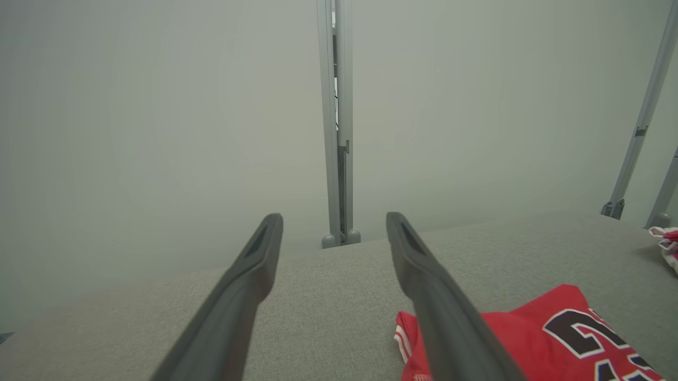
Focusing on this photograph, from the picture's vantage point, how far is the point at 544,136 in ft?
2.54

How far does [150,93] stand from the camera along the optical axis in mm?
532

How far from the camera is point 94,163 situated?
0.55 m

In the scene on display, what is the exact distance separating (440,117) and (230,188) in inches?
22.71

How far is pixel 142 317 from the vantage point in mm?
312

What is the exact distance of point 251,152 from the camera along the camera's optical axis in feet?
2.03

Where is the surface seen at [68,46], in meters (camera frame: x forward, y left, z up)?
(0.470, 0.538, 0.301)

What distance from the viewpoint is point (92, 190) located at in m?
0.57

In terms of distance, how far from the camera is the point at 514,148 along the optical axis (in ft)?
2.54

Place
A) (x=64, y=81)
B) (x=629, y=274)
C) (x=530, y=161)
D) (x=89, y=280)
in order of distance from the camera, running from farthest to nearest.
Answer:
(x=530, y=161)
(x=89, y=280)
(x=64, y=81)
(x=629, y=274)

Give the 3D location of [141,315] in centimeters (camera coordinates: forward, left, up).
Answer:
(31.6, 25.5, -14.8)

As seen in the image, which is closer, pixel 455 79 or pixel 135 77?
pixel 135 77

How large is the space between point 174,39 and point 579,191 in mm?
1254

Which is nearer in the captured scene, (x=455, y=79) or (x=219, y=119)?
(x=219, y=119)

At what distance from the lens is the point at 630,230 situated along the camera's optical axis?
462mm

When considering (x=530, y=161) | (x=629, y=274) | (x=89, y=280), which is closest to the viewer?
(x=629, y=274)

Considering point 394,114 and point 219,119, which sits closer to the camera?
point 219,119

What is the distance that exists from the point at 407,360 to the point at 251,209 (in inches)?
21.13

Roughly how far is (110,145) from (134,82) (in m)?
0.15

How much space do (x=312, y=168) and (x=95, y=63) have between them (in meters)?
0.49

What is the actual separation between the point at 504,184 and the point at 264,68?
0.77 metres

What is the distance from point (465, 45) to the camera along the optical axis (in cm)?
64.3

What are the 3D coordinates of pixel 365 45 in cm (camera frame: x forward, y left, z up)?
(60.3, -5.5, 36.2)
